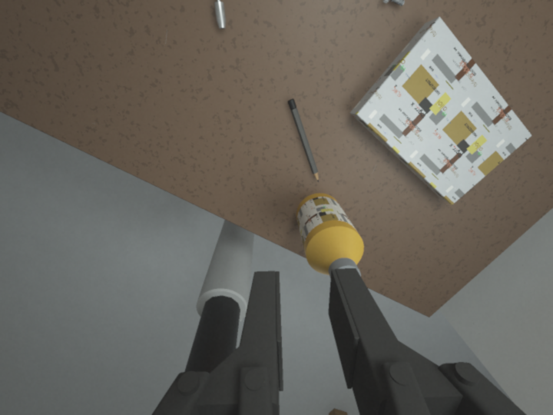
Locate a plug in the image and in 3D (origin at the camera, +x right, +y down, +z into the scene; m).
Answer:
(220, 14), at (-0.061, -0.209, 0.265)

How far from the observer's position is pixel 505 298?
48.3 cm

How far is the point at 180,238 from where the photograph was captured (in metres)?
1.105

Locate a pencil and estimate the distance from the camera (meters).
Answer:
(303, 137), 0.325 meters

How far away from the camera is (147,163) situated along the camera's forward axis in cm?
34.0

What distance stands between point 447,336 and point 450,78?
66.19 inches

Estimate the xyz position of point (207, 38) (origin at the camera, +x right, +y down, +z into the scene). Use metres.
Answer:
(-0.079, -0.195, 0.283)

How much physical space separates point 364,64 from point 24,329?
1.936 m

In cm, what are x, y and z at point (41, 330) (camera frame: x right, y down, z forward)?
(-125.6, 65.8, 130.8)

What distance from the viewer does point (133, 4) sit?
0.268 metres

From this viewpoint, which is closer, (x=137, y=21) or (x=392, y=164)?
(x=137, y=21)

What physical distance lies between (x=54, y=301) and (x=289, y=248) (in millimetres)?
1459

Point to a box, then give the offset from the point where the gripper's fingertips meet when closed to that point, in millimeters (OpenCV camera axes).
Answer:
(441,114), offset (191, -149, 201)

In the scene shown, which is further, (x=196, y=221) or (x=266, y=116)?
(x=196, y=221)

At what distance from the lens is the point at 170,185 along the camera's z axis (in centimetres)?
35.4

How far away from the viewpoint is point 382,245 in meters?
0.411

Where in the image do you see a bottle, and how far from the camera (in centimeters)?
[328,234], 27.1 centimeters

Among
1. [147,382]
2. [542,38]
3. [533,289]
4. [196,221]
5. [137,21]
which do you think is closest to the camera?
[137,21]

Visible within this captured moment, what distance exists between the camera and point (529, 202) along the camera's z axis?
1.272 feet

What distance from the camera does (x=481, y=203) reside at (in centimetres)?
38.5

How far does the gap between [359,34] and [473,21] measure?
0.435ft
